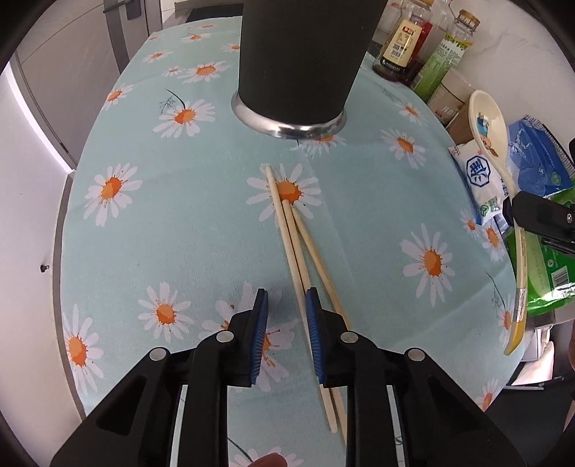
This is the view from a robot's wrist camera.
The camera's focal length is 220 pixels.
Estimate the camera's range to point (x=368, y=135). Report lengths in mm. I'd say 200 millimetres.
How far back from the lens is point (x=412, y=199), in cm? Approximately 17.8 centimetres.
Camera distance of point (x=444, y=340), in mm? Approximately 135 millimetres.
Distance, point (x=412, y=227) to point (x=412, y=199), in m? About 0.030 metres apart.
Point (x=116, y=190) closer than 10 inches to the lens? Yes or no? Yes.
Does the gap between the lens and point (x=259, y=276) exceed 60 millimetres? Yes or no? Yes.
